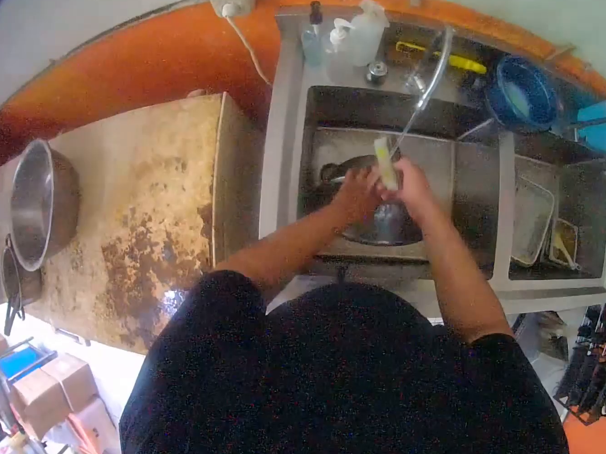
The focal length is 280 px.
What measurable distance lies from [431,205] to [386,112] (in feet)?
1.186

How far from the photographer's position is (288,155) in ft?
1.939

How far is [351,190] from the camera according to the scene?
55.3 cm

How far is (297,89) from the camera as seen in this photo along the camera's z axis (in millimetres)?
578

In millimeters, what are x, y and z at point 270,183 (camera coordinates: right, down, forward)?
(-70, -94, 590)

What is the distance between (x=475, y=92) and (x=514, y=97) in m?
0.104

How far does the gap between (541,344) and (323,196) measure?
3.781 feet

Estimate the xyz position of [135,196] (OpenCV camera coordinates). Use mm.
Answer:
(-412, -78, 589)

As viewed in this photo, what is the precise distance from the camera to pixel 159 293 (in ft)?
1.944

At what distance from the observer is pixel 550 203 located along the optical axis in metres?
0.667

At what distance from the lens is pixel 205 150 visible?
58.0 cm

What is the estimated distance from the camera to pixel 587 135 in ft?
1.532

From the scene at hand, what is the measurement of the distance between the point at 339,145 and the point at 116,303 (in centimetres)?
77.9

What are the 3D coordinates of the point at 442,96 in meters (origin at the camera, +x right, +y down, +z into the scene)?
(0.349, -0.353, 0.607)

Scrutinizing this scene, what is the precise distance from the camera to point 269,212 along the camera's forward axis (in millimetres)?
588

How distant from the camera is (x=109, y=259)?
1.929 ft
